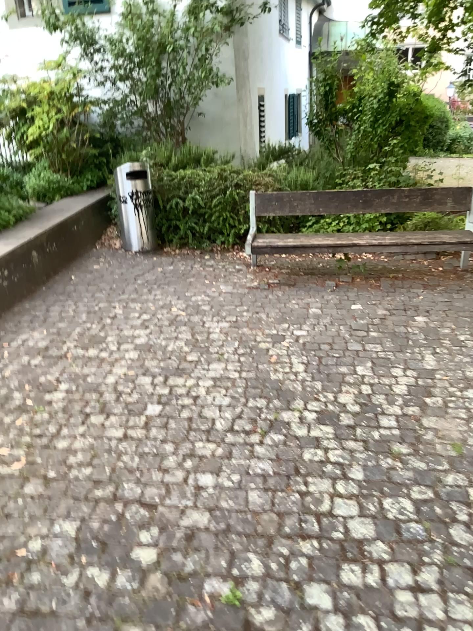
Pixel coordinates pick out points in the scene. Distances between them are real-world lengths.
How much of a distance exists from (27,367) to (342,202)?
10.0 ft

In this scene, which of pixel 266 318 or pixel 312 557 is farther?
pixel 266 318

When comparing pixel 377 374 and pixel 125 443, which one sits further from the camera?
pixel 377 374

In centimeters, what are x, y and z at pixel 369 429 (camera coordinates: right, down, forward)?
(63, 55, 251)

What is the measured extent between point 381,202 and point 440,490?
319 centimetres

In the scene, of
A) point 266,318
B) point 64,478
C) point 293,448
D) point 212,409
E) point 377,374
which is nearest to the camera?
point 64,478

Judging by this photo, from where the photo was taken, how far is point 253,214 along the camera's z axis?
15.7ft

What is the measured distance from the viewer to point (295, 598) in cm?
165

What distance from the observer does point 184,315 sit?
3.91 m

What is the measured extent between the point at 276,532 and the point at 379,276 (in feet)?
10.3

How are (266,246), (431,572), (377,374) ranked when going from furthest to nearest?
1. (266,246)
2. (377,374)
3. (431,572)

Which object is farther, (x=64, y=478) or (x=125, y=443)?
(x=125, y=443)

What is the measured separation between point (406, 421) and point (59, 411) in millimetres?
1755

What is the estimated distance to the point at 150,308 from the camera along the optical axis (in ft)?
13.4

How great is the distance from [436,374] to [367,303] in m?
1.19

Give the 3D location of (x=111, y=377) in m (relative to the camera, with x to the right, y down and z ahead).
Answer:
(-0.74, 0.37, 3.05)

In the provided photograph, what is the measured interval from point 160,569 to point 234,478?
526mm

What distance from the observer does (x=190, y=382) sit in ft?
9.77

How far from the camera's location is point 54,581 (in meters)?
1.73

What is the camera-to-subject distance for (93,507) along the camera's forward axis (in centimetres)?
205

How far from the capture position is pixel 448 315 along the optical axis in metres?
3.76

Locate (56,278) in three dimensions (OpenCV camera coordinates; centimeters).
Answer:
(-165, -32, 478)

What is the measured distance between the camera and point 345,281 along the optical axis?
4609mm
